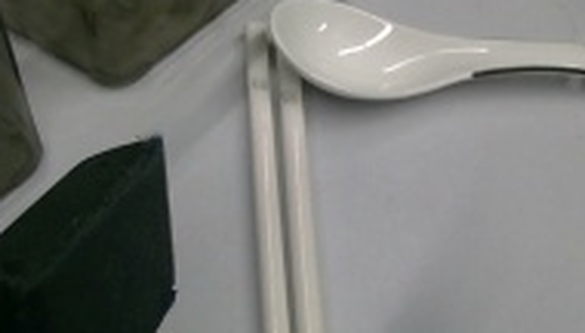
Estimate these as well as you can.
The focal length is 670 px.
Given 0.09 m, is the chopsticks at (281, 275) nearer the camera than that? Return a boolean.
false
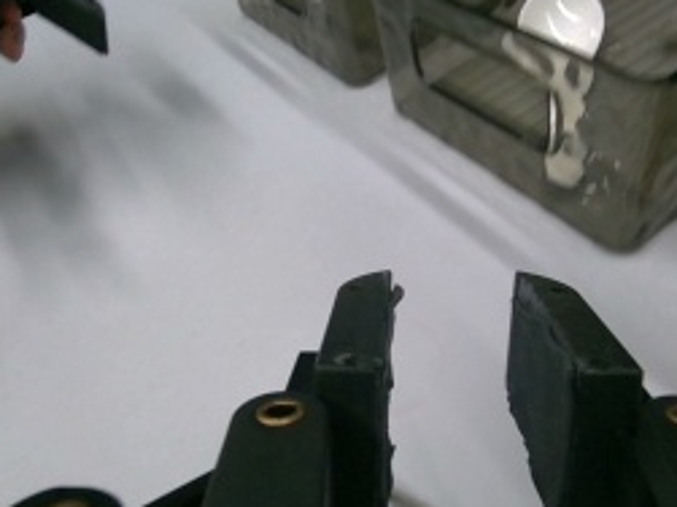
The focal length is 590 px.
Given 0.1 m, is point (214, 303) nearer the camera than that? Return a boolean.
false
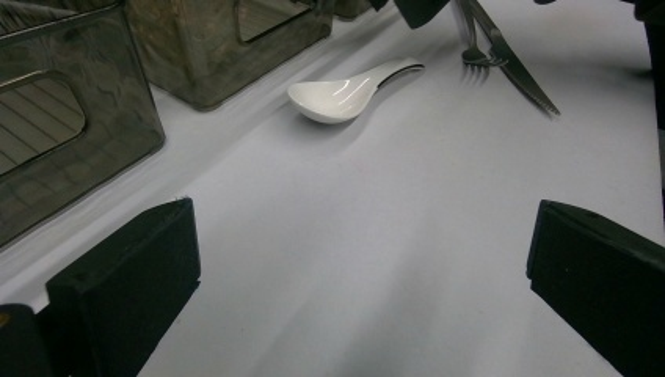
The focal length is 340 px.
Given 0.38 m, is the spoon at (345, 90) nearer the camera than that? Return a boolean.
true
